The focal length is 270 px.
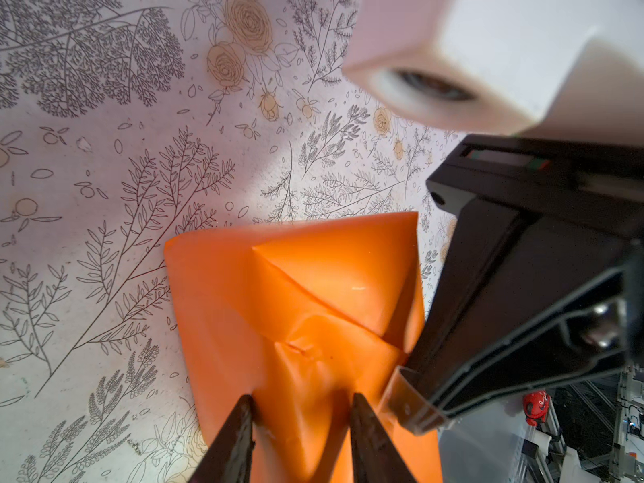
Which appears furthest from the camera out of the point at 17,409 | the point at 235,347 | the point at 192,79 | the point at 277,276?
the point at 192,79

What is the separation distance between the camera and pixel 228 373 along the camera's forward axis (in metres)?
0.104

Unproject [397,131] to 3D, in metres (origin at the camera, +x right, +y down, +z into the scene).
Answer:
(0.086, -0.120, 0.331)

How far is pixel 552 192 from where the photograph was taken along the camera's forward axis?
3.41 inches

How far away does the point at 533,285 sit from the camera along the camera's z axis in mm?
79

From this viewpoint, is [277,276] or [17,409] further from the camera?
[17,409]

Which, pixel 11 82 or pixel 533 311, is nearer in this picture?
pixel 533 311

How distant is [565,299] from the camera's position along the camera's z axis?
73 mm

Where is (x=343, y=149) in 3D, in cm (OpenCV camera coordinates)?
(1.9, -8.5, 27.5)

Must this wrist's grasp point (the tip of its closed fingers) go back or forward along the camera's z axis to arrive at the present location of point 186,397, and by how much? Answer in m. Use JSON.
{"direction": "forward", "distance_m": 0.085}

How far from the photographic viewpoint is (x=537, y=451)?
25.31 inches

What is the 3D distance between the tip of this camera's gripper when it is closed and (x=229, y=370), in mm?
33

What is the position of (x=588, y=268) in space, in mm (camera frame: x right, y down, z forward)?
(66, 6, 72)

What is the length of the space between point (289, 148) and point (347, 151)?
0.234 feet

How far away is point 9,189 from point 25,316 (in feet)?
0.200

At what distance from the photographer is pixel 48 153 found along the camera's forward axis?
0.440 ft

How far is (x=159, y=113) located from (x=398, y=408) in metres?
0.201

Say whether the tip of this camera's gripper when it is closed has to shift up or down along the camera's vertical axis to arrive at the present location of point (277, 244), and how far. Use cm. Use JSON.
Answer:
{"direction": "up", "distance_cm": 5.4}

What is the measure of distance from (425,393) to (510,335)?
0.108 ft

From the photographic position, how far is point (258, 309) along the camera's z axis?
0.075m

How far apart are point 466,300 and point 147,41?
218mm

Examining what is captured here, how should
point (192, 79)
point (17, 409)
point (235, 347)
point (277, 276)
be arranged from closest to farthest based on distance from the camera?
point (277, 276) < point (235, 347) < point (17, 409) < point (192, 79)

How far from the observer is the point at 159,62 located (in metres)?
0.169

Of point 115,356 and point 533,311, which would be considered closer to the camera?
point 533,311

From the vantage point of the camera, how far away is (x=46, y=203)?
0.133 metres

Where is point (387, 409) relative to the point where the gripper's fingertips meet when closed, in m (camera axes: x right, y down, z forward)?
(0.032, 0.005, 0.011)

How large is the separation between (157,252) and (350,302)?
0.459 ft
